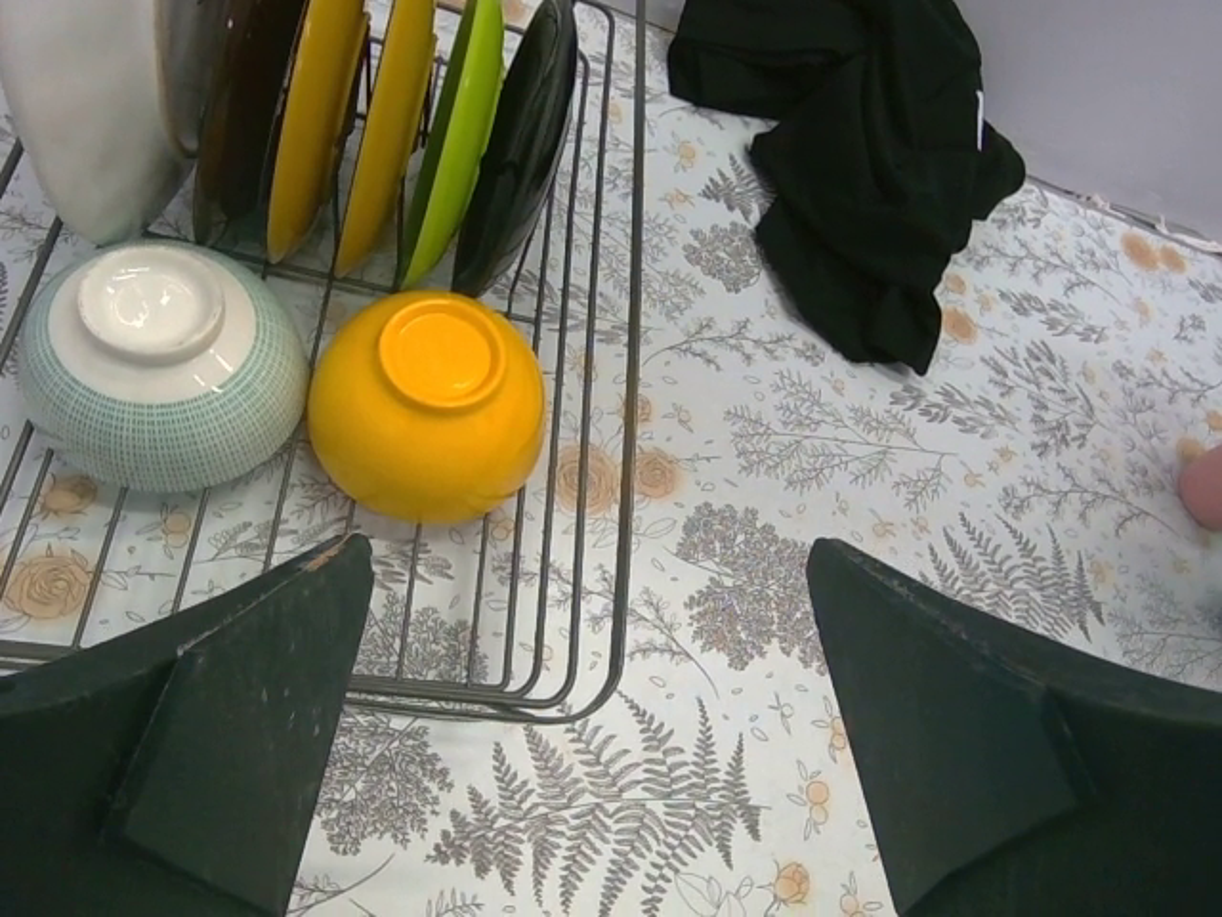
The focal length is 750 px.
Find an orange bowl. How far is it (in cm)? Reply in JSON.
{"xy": [426, 390], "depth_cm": 29.8}
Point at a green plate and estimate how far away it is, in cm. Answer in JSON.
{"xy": [461, 128], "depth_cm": 29.3}
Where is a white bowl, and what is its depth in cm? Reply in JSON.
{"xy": [163, 373], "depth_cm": 27.8}
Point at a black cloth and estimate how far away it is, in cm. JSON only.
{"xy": [881, 161], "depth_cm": 48.6}
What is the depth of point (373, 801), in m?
0.311
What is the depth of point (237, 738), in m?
0.096
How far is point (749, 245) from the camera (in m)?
0.499
